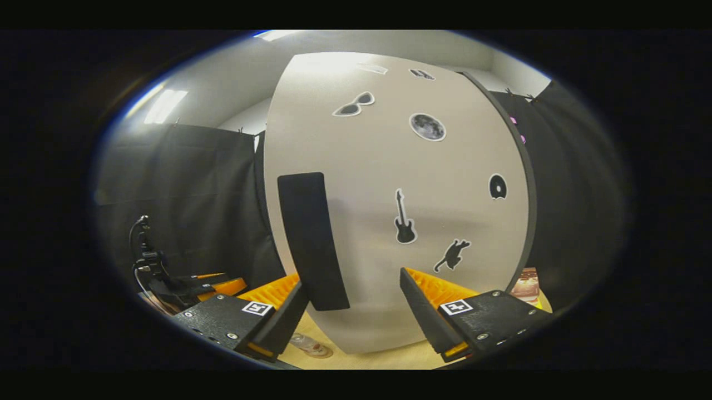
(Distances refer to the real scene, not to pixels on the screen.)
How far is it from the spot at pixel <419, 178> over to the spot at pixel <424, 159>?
1.0 inches
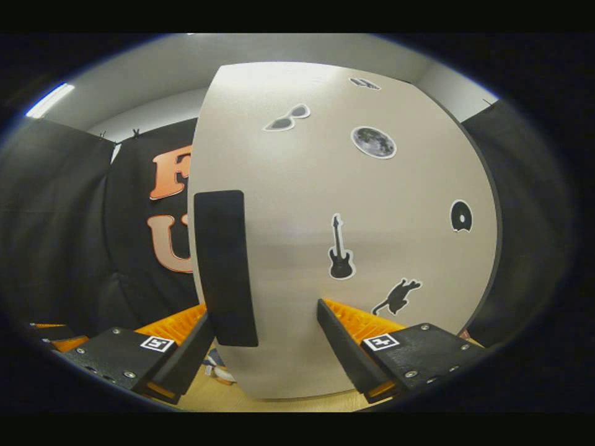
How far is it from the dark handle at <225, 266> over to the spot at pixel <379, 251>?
5.3 inches
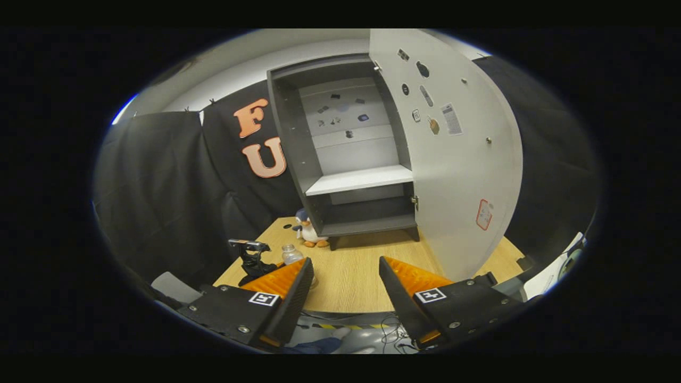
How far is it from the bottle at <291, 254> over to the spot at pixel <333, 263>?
6.9 inches
